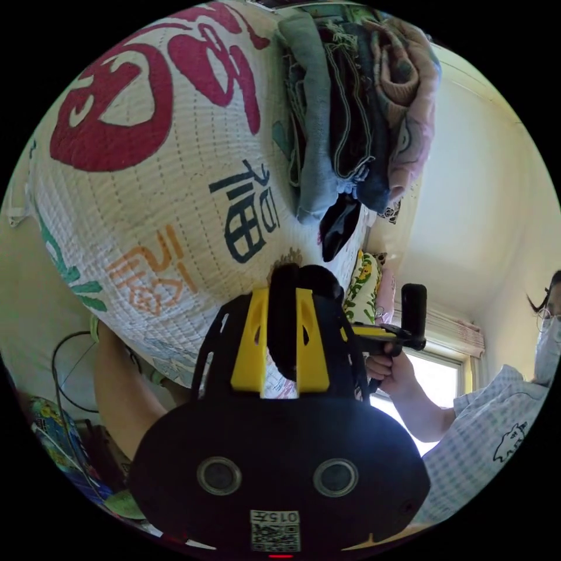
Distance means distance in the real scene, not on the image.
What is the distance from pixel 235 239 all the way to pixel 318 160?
0.351ft

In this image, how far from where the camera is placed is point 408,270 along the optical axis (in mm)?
1928

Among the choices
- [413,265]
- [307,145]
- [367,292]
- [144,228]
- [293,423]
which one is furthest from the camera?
[413,265]

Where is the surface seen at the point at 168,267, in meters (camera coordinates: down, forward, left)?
(-0.012, 0.089, 0.073)

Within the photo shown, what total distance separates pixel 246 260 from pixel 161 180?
0.088m

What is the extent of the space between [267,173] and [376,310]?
1576mm

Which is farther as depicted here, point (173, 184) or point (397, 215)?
point (397, 215)

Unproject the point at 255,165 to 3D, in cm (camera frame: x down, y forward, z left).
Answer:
(-10.6, 12.1, 2.4)

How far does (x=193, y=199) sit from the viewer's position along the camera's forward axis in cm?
8.3

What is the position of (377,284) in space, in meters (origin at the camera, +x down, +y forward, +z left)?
(-0.013, 1.506, -0.975)

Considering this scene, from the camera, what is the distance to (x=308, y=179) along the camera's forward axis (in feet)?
0.482

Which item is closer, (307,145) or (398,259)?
(307,145)

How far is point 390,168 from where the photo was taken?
0.326ft

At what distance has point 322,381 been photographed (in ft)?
0.203

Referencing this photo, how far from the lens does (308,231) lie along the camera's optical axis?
0.873ft

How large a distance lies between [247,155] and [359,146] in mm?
103

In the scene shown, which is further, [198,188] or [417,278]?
[417,278]

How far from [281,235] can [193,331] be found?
0.140 m

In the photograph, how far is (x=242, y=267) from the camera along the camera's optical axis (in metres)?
0.134

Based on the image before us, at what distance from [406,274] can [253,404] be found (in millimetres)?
2665

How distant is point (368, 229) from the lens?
1776 millimetres

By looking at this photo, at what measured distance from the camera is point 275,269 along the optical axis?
201 millimetres

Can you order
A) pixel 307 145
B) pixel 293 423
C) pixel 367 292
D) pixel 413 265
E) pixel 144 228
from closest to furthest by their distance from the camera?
1. pixel 293 423
2. pixel 144 228
3. pixel 307 145
4. pixel 367 292
5. pixel 413 265
